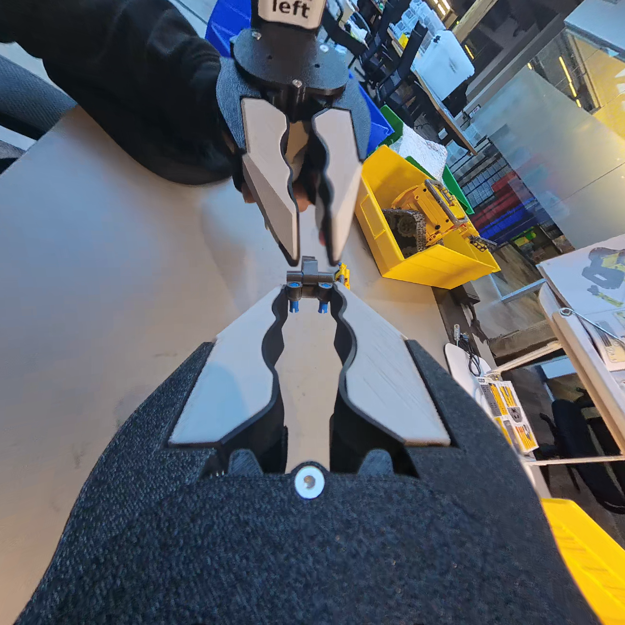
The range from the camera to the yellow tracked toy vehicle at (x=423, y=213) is 46 centimeters.
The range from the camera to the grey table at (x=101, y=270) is 19 centimeters.
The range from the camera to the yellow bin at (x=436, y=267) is 45 centimeters.
